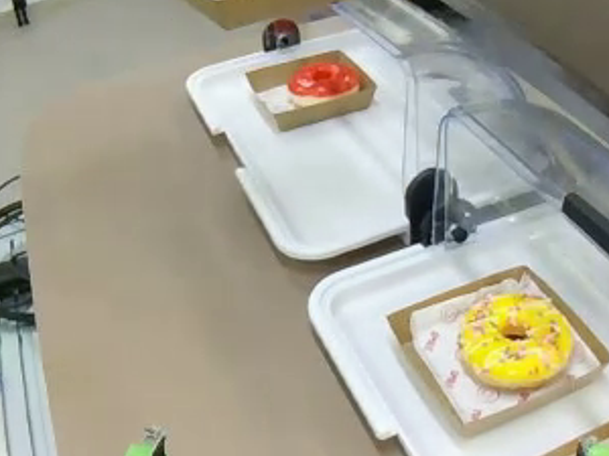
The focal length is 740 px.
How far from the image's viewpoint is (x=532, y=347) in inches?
22.04

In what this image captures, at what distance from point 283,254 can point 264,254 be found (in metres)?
0.019

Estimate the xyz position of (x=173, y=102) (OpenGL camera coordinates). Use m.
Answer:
(-0.183, 0.176, -1.006)

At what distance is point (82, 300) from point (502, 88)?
17.78 inches

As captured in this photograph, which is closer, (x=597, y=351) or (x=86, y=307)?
(x=597, y=351)

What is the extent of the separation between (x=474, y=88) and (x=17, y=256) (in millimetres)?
675

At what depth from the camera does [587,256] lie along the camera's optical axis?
2.199ft

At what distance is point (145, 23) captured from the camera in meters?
3.689

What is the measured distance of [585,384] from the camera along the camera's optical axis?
54.9 cm

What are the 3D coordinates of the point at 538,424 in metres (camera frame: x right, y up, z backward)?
(0.181, -0.152, -0.535)

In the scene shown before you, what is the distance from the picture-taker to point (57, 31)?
3.785m

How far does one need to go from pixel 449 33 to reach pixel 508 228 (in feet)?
0.661

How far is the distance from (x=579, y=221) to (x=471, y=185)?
273mm

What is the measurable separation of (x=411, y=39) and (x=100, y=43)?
3179 millimetres

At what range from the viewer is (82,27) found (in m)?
3.781

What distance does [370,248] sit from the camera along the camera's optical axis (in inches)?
28.46

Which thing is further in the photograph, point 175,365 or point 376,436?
point 175,365

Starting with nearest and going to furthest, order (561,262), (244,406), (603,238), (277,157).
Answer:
1. (603,238)
2. (244,406)
3. (561,262)
4. (277,157)

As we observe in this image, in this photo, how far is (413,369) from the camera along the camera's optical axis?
0.593m

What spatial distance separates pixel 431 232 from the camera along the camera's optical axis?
0.666 metres

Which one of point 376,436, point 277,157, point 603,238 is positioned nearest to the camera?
point 603,238

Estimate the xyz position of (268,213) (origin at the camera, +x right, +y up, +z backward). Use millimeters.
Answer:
(-36, 15, -747)

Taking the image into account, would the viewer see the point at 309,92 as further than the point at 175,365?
Yes
